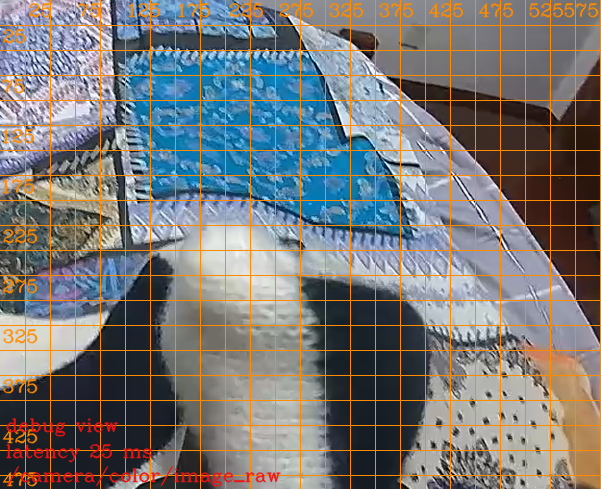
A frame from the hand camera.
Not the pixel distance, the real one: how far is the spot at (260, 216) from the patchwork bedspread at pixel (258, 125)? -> 7.0 inches.
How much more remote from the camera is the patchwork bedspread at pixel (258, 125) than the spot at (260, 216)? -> 5.7 inches.
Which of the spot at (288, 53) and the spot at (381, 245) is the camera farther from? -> The spot at (288, 53).
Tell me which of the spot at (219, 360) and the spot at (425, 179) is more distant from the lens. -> The spot at (425, 179).
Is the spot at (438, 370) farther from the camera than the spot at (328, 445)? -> Yes.
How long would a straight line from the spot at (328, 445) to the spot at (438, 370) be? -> 12.4 inches.
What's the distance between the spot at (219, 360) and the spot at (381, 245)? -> 15.3 inches.
